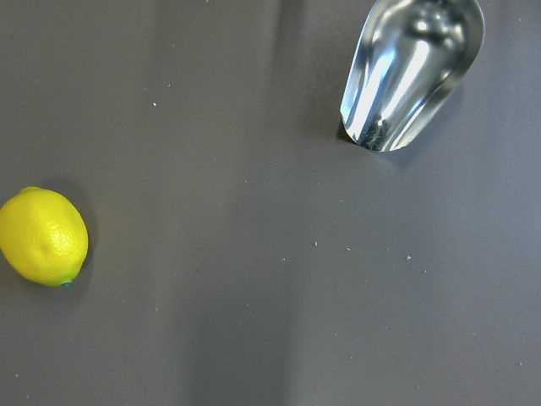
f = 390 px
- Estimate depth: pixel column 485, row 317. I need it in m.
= 0.33
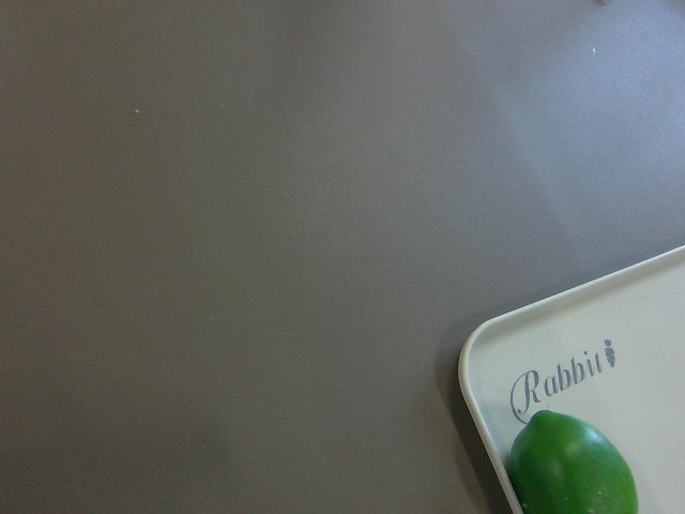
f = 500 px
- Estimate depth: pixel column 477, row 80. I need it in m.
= 0.37
